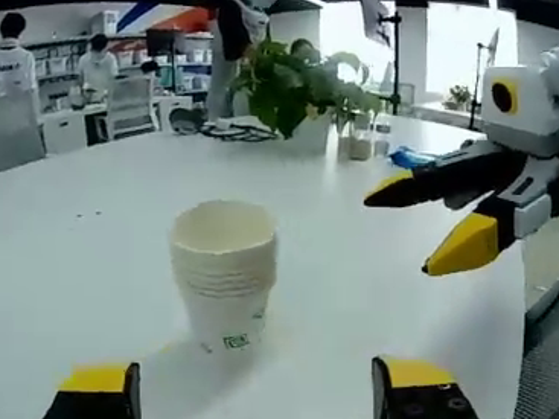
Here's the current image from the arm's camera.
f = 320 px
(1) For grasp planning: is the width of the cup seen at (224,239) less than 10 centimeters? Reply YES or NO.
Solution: YES
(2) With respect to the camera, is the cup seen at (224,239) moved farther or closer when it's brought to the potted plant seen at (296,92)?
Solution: farther
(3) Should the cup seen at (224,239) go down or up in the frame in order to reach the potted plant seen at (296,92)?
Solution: up
